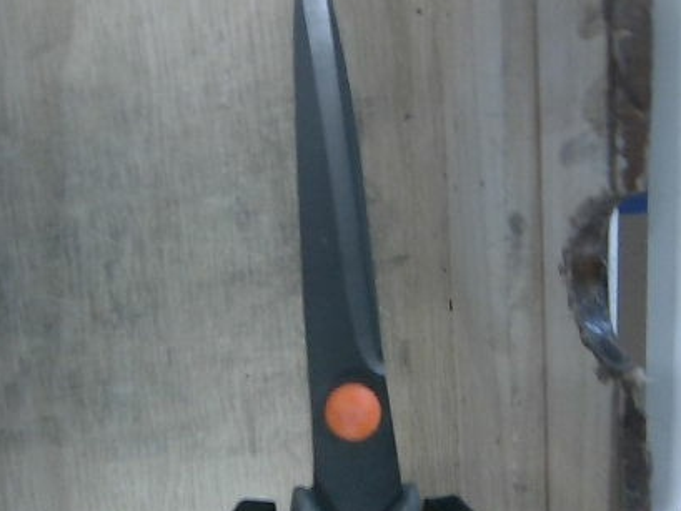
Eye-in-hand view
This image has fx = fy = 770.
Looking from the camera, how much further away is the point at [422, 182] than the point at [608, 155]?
The depth of the point at [422, 182] minus the depth of the point at [608, 155] comes out to 5.1cm.
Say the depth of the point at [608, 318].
The depth of the point at [608, 318] is 19.2cm.
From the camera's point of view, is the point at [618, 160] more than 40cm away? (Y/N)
N.
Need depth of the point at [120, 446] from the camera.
The camera sees the point at [120, 446] at a depth of 22.0cm.
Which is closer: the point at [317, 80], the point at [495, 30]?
The nearer to the camera, of the point at [317, 80] and the point at [495, 30], is the point at [317, 80].
